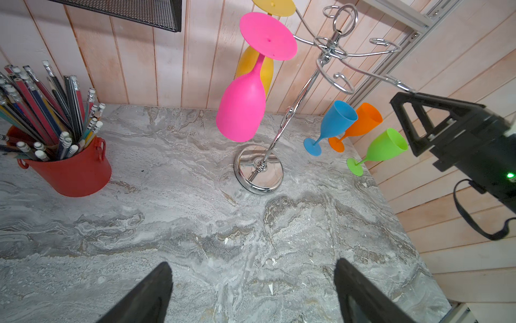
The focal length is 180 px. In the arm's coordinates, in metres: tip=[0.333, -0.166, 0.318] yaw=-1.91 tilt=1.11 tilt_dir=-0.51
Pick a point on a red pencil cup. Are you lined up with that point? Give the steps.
Red pencil cup: at (78, 176)
Going straight down, the gripper lands at: (195, 296)
Error right in the picture: about -0.220 m
Error up in the picture: about 0.149 m
Picture right, in the arm's axes = (cos(yaw), sin(yaw)) = (cos(-1.91), sin(-1.91)) = (-0.333, -0.943)
Picture up, in the arm's axes = (-sin(yaw), cos(yaw)) = (0.943, -0.333)
Move = error right * picture right + error up * picture up = -0.220 * (-0.333, -0.943) + 0.149 * (0.943, -0.333) = (0.214, 0.158) m
New position = tip + move = (0.333, -0.166) + (0.214, 0.158) = (0.547, -0.008) m
Length of the move = sqrt(0.214^2 + 0.158^2) = 0.266 m
Lined up (within 0.02 m)? 0.266 >= 0.02, so no
